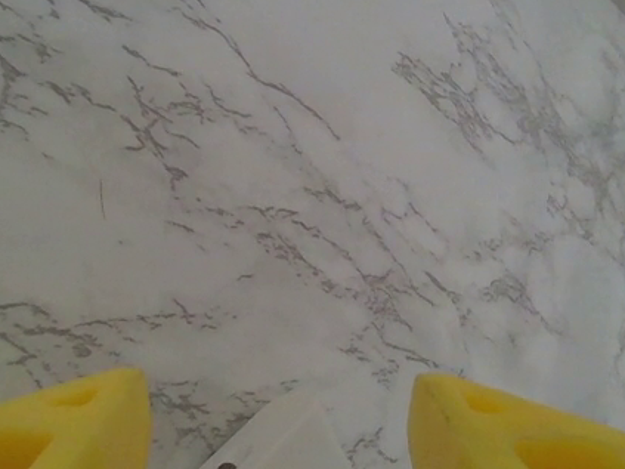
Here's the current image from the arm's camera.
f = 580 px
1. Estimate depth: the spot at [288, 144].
16.6 cm.
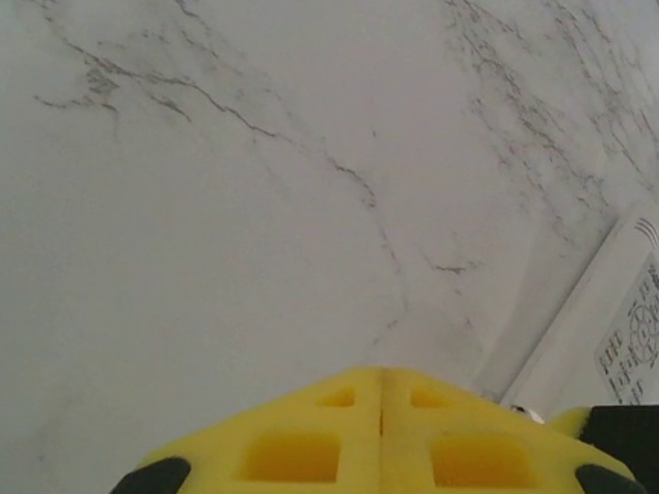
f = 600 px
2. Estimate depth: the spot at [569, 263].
21.4 cm.
